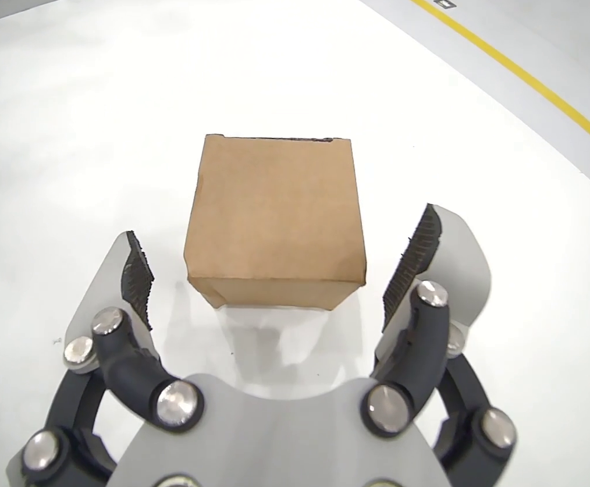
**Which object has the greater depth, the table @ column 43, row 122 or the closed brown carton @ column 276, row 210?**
the table

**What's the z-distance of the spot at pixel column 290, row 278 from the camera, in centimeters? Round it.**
12 centimeters

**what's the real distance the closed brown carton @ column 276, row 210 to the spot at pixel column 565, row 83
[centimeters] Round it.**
215 centimeters

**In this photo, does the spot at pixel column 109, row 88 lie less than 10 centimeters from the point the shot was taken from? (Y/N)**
N

